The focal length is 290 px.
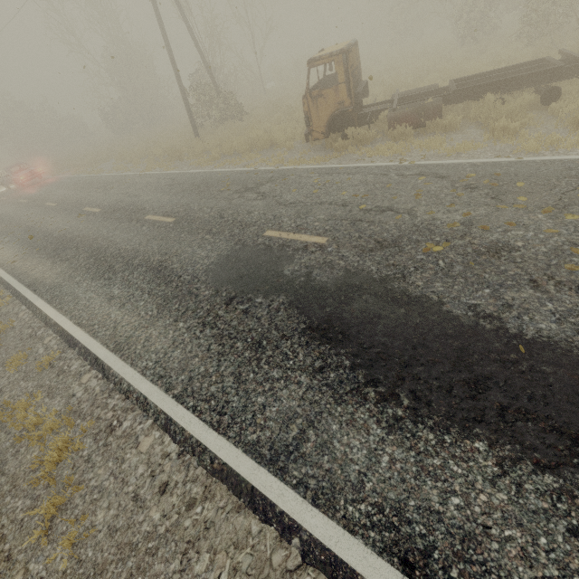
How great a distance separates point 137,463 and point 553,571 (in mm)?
3868

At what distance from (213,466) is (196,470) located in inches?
9.3

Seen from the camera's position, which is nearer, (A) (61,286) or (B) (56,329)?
(B) (56,329)

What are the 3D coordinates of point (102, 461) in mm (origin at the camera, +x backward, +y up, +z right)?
(-3582, -2132, -2312)

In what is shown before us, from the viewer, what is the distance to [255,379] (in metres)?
3.62

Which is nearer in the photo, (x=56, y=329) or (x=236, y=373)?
(x=236, y=373)

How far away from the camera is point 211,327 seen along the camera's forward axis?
453cm

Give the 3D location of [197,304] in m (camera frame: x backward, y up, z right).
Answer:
(-5.04, -0.26, -1.60)

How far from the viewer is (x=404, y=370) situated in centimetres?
314

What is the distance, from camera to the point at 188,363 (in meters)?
4.14

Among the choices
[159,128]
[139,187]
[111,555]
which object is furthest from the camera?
[159,128]

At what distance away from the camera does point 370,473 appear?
2576mm

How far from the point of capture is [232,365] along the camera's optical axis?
388cm

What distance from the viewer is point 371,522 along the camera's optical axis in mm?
2348

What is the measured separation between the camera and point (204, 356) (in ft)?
13.6

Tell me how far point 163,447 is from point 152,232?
6067 millimetres

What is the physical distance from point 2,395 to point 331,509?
592 centimetres

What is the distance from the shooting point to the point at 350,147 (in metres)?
9.16

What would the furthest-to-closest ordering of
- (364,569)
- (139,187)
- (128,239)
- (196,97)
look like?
(196,97), (139,187), (128,239), (364,569)

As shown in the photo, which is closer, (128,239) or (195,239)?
(195,239)

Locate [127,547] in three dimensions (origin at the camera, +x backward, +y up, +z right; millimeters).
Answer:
(-2832, -2527, -1589)

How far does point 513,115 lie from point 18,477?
39.1 ft

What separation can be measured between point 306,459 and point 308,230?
4111 mm
